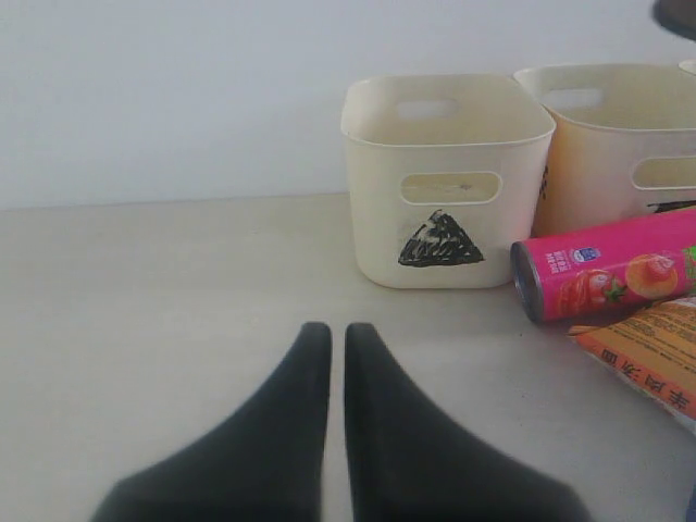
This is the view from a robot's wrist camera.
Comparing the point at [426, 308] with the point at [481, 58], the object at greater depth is the point at [481, 58].
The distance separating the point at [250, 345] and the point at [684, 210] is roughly 34.7 centimeters.
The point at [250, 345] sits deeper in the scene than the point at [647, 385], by 10.5 centimeters.
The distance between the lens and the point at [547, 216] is 51.2 centimeters.
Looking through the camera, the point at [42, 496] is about 32.0 centimeters away.
